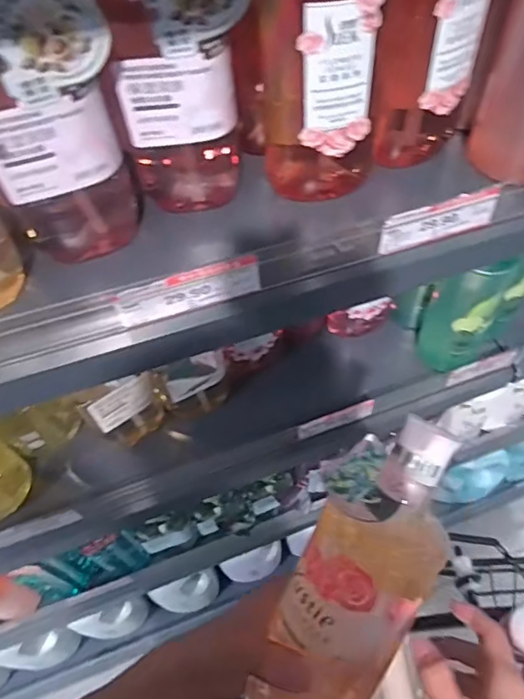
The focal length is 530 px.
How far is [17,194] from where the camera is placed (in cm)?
35.8

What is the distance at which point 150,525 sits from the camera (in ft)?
2.714

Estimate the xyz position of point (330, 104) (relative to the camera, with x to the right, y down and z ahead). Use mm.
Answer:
(49, -175, 374)

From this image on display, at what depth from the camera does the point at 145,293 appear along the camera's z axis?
37.2 centimetres

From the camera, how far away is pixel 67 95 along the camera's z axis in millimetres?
321

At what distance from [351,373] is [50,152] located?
0.566m

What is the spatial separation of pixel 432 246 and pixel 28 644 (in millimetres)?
968

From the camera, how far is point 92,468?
0.702 m

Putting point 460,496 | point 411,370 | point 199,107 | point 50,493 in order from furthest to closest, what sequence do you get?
1. point 460,496
2. point 411,370
3. point 50,493
4. point 199,107

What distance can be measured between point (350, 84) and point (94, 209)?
0.213 m

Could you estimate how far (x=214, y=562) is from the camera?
3.353ft

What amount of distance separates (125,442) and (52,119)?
450mm

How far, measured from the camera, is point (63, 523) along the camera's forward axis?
635mm

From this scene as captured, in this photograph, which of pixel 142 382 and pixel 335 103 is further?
pixel 142 382

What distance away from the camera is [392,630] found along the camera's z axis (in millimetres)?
310

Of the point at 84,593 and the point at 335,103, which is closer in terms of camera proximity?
the point at 335,103

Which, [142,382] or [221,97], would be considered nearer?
[221,97]

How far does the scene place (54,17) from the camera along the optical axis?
28.6 cm

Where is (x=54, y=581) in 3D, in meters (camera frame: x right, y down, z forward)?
(-0.321, 0.362, 0.882)

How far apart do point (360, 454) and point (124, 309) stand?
187 mm

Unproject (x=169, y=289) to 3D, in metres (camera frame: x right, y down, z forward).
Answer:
(-0.063, -0.042, 0.375)

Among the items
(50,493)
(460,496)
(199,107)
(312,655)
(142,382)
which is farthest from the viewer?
(460,496)

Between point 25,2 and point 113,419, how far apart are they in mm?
427
